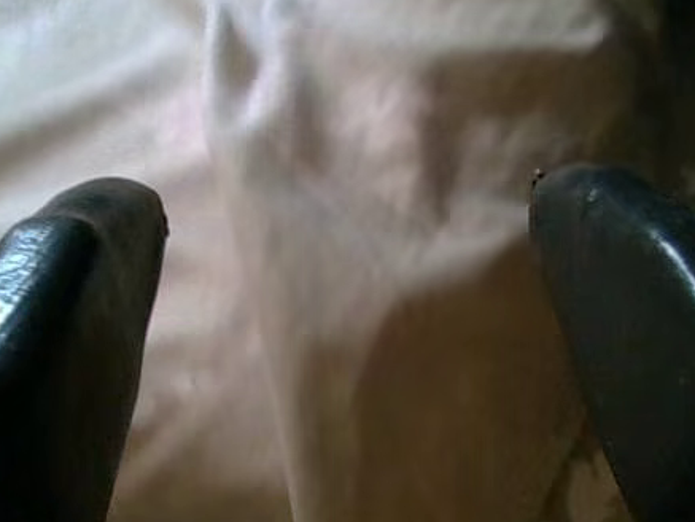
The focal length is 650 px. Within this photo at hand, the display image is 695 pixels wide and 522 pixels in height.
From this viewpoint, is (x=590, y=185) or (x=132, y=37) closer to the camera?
(x=590, y=185)

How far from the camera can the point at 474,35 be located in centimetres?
28.5

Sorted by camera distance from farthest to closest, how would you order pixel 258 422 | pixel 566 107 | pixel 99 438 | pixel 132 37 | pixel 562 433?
pixel 132 37 > pixel 566 107 > pixel 562 433 > pixel 258 422 > pixel 99 438

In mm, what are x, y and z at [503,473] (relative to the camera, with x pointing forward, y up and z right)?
(193, -65, 47)

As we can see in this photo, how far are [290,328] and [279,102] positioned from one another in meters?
0.12

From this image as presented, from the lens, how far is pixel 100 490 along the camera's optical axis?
7.1cm

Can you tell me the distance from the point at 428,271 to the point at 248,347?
6.0cm

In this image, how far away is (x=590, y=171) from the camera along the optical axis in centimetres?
8.9

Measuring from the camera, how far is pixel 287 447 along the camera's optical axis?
16.6 centimetres

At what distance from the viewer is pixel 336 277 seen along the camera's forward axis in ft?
0.65

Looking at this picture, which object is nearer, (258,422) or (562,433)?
(258,422)

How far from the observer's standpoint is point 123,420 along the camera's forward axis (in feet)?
0.26

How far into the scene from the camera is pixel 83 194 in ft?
0.27

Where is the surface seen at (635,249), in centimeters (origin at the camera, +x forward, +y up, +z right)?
(7.0, 0.1, 3.1)

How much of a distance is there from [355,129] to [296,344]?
95 millimetres

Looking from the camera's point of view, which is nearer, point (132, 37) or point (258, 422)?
point (258, 422)

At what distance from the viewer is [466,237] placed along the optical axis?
213mm

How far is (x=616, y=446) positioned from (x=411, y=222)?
142 millimetres

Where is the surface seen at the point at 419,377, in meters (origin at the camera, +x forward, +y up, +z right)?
(0.180, -0.033, 0.020)

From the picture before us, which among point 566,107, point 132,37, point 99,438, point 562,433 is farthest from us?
point 132,37

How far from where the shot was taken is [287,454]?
0.544 ft

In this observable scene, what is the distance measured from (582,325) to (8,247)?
2.68 inches

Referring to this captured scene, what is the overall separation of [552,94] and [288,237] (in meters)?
0.12
